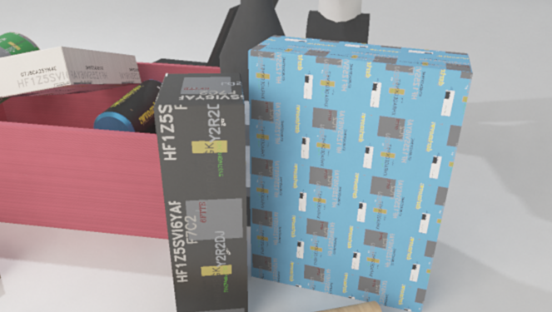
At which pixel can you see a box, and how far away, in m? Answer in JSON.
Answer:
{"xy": [62, 71], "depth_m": 0.487}

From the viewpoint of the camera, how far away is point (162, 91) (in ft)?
1.087

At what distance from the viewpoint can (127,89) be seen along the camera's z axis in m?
0.711

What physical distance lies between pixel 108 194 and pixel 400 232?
300 mm

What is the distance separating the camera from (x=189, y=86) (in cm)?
34.5

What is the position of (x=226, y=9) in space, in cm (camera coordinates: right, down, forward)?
(-20.6, -60.7, 193.3)

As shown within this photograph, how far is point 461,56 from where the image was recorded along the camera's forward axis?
0.350m

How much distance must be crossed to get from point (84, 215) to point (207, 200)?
22.9 cm

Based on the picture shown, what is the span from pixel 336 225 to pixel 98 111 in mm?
494

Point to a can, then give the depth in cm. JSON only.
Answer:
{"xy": [131, 110], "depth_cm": 58.1}

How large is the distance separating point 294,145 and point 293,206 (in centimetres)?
5.9

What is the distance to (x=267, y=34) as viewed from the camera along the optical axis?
1.454 ft

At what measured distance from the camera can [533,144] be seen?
2.450 ft

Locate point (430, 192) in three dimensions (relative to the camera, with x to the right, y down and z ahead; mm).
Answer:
(120, 29, 353)

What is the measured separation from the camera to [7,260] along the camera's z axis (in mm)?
467

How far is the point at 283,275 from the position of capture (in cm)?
43.4
